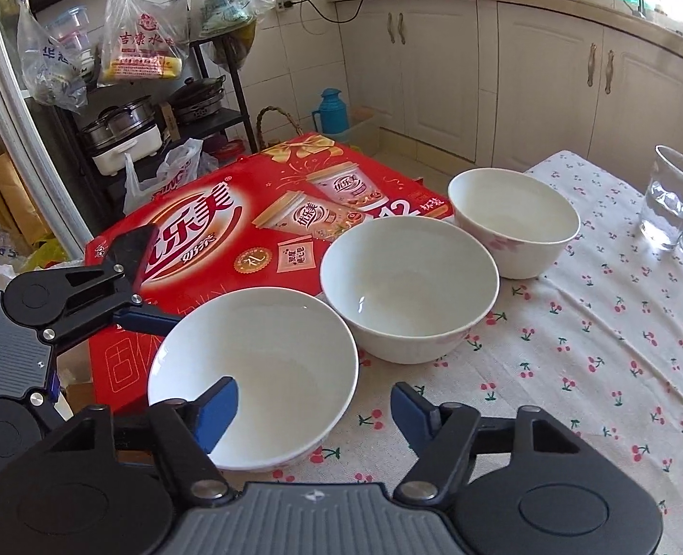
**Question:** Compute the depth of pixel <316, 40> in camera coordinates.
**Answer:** 142.6 cm from the camera.

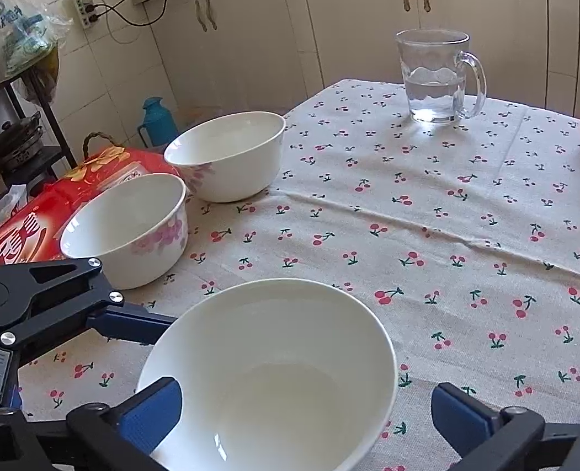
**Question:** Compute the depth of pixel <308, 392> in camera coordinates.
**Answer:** 16.1 cm from the camera.

